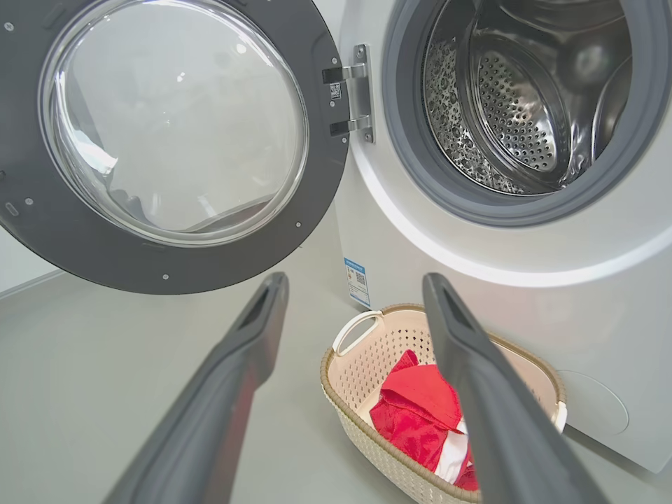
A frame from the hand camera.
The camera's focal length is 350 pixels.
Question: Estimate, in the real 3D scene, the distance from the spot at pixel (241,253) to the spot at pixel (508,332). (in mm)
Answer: 414 millimeters

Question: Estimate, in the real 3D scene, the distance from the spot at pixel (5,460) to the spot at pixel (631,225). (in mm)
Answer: 985 millimeters

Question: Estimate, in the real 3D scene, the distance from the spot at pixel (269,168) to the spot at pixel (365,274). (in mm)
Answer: 319 millimeters

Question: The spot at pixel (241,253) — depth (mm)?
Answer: 512 millimeters

